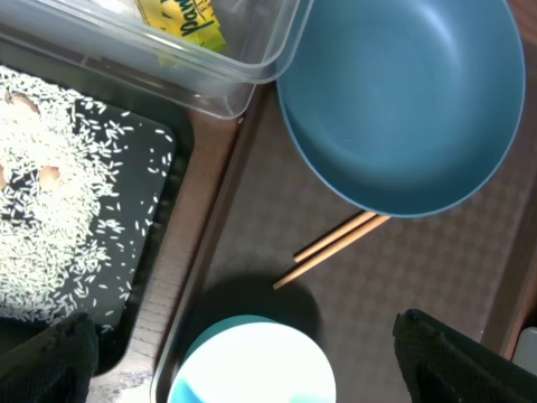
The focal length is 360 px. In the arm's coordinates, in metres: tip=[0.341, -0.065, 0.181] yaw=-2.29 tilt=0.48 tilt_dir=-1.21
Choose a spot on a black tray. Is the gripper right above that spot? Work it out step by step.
Black tray: pixel (443, 263)
Going straight down, the gripper lands at: (183, 236)
Offset right in the picture ≈ 0.235 m
Offset up in the picture ≈ -0.029 m
Picture right, in the arm's axes = (cos(yaw), sin(yaw)) = (cos(-2.29), sin(-2.29)) = (-0.659, -0.752)
Picture up, in the arm's axes = (-sin(yaw), cos(yaw)) = (0.752, -0.659)
Move = offset right × picture right + offset up × picture up = 0.235 × (-0.659, -0.752) + (-0.029) × (0.752, -0.659) = (-0.177, -0.158) m
Goal = tip + move = (0.341, -0.065) + (-0.177, -0.158) = (0.164, -0.223) m
Length of the move = √((-0.177)² + (-0.158)²) = 0.237 m
Lined up (within 0.02 m)? 0.237 ≥ 0.02, so no
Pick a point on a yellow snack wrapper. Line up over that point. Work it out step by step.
Yellow snack wrapper: pixel (185, 17)
Going straight down, the gripper lands at: (183, 236)
Offset right in the picture ≈ -0.002 m
Offset up in the picture ≈ 0.150 m
Picture right, in the arm's axes = (cos(yaw), sin(yaw)) = (cos(-2.29), sin(-2.29)) = (-0.659, -0.752)
Picture up, in the arm's axes = (-sin(yaw), cos(yaw)) = (0.752, -0.659)
Move = offset right × picture right + offset up × picture up = -0.002 × (-0.659, -0.752) + 0.150 × (0.752, -0.659) = (0.114, -0.097) m
Goal = tip + move = (0.341, -0.065) + (0.114, -0.097) = (0.455, -0.162) m
Length of the move = √(0.114² + (-0.097)²) = 0.150 m
Lined up to begin with (within 0.02 m)? 0.150 ≥ 0.02, so no
